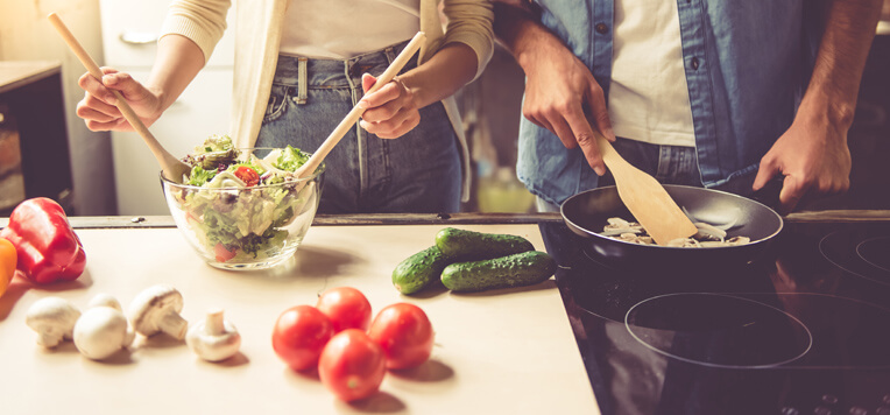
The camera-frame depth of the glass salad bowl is 119.1 cm.
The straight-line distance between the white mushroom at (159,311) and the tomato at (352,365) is 23.5 cm.
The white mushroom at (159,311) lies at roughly 108.9 cm from the camera.
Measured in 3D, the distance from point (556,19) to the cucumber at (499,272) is 46.6 cm.
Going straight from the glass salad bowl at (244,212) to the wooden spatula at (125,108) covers 18.6 cm.
